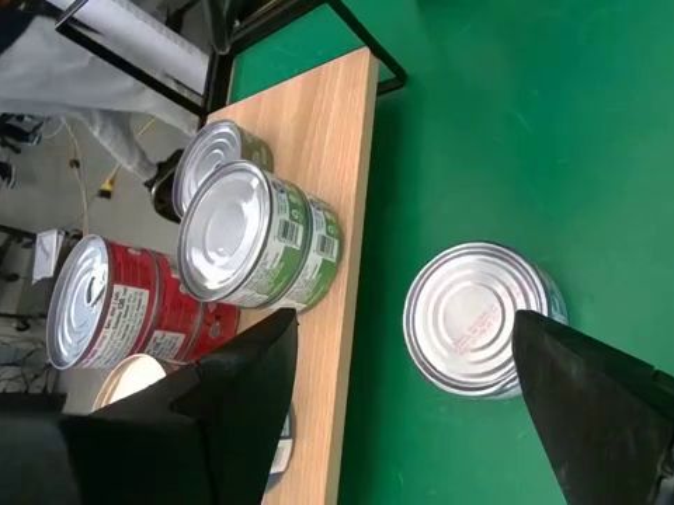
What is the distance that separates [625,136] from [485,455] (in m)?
0.19

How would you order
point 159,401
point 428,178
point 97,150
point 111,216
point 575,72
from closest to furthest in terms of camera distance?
1. point 159,401
2. point 575,72
3. point 428,178
4. point 111,216
5. point 97,150

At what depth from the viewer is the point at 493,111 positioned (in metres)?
0.30

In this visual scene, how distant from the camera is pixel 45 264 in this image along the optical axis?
268.1 cm

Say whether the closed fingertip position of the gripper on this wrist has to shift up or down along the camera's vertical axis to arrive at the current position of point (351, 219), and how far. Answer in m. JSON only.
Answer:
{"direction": "up", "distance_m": 0.041}

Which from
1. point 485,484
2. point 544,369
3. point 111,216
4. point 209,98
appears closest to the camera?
point 544,369

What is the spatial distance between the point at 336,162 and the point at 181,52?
5.296 ft

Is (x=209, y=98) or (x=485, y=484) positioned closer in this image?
(x=485, y=484)

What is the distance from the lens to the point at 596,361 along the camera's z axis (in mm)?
76

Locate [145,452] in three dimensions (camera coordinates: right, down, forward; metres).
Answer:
(-0.021, 0.022, 0.051)

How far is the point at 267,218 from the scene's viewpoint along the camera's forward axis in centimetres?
24.5

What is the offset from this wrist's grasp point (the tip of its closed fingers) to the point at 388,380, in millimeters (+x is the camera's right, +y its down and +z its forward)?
(18, 64, 187)

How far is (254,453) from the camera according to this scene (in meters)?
0.09

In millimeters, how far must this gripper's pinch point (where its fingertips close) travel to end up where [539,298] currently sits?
135

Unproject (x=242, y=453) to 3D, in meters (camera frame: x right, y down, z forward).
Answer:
(-0.016, 0.034, 0.078)

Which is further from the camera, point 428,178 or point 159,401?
point 428,178

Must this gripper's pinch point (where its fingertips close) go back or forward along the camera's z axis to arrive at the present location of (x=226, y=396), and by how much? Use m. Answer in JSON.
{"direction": "back", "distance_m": 0.038}

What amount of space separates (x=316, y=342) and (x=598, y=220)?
17.7cm

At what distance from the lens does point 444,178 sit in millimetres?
309

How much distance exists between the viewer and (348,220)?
0.29 metres

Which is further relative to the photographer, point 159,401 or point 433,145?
point 433,145

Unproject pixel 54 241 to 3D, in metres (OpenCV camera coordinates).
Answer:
(-1.615, -0.059, 2.673)

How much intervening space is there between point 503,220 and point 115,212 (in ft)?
8.51

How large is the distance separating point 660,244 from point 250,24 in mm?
462

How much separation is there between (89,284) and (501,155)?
276 millimetres

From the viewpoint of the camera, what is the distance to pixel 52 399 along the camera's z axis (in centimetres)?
249.2

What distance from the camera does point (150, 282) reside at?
292 mm
